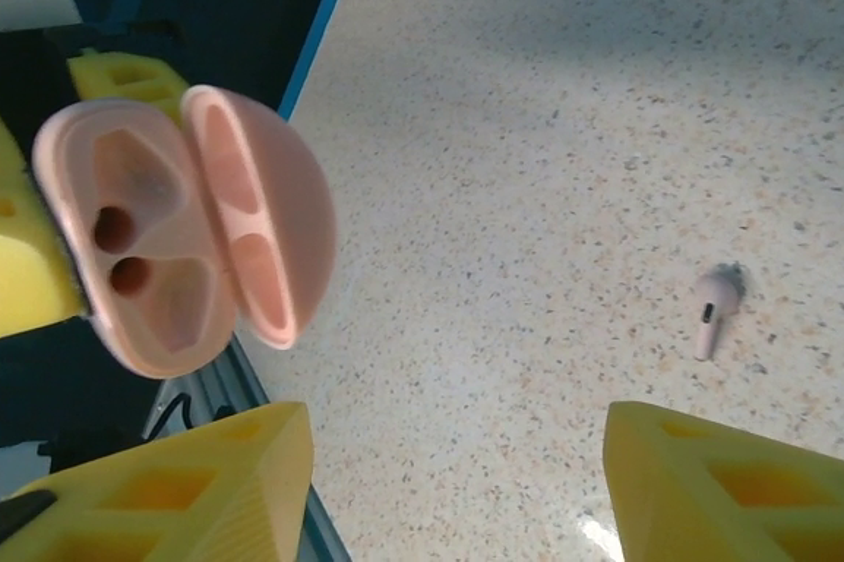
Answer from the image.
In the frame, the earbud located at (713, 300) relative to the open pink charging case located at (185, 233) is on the right.
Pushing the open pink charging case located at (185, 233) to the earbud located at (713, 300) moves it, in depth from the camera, farther
